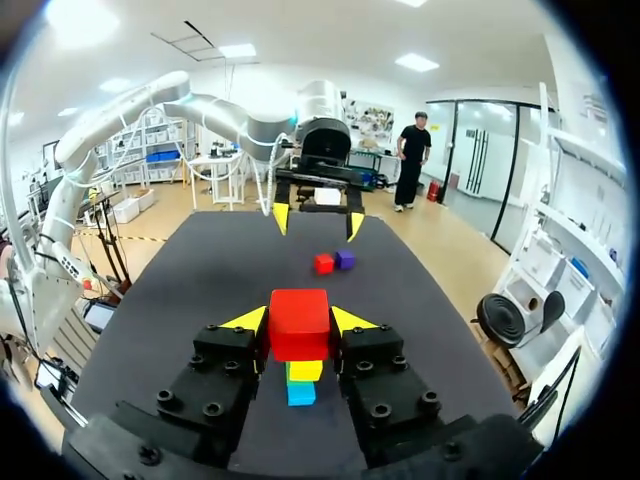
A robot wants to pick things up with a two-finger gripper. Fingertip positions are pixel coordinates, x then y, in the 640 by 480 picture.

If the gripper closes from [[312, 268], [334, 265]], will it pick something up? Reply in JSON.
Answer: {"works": true}

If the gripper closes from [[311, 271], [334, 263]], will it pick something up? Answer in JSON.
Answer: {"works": true}

